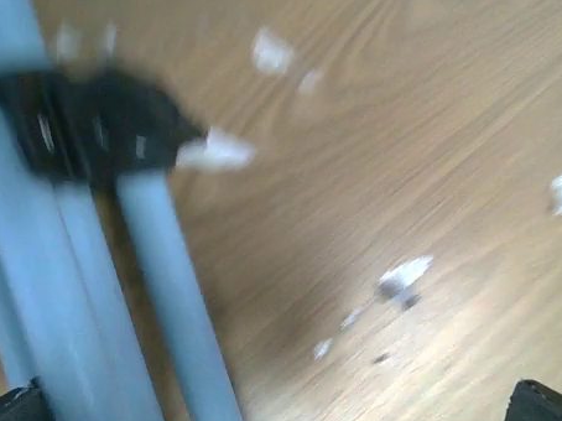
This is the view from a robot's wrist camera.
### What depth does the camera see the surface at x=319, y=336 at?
0.148 metres

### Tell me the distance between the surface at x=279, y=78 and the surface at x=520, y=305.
0.106 metres

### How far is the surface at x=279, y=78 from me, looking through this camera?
0.150 metres

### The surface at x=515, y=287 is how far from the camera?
0.157 metres

